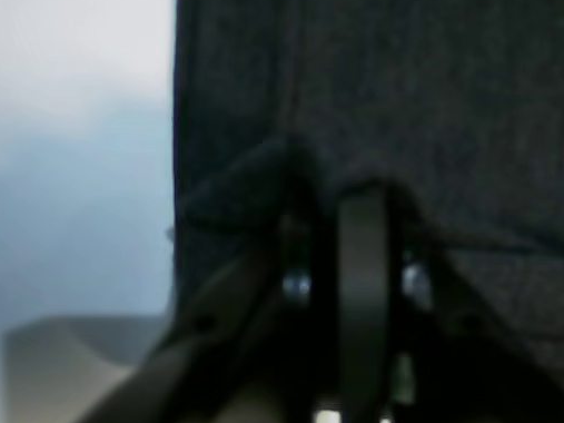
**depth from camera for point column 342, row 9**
roughly 13.0 centimetres

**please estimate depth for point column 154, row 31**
roughly 14.2 centimetres

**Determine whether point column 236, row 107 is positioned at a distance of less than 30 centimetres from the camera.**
yes

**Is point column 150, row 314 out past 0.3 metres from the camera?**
no

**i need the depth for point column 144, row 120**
roughly 14.3 centimetres

